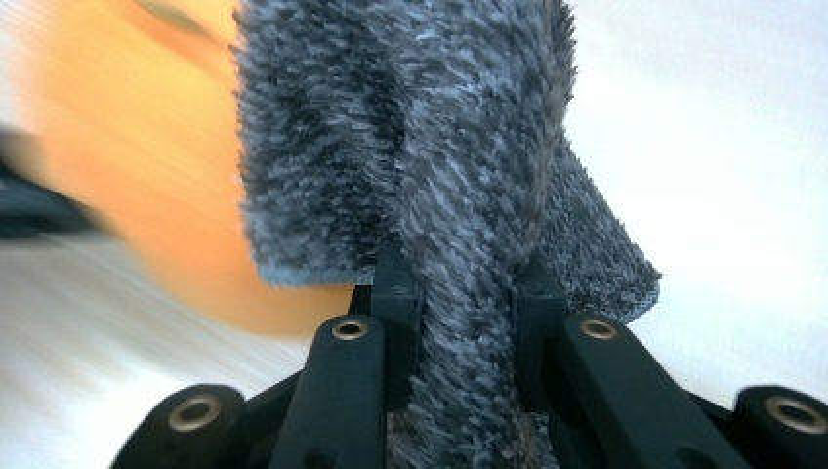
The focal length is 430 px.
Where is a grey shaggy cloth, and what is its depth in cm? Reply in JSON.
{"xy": [403, 94], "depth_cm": 7.9}
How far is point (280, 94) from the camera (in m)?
0.086
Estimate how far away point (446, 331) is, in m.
0.077
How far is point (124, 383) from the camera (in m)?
0.197
